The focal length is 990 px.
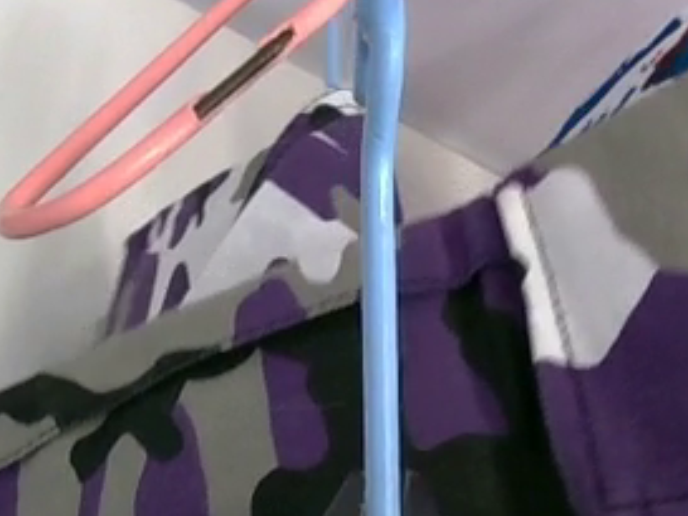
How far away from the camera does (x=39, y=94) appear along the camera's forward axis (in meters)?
0.559

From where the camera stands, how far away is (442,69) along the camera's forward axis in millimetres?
704

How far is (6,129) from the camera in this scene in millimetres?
536

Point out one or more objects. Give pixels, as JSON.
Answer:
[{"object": "blue wire hanger", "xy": [381, 144]}]

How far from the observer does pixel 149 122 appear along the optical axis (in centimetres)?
59.2

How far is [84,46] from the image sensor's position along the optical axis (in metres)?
0.595

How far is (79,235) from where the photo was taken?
1.721ft

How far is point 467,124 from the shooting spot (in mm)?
741
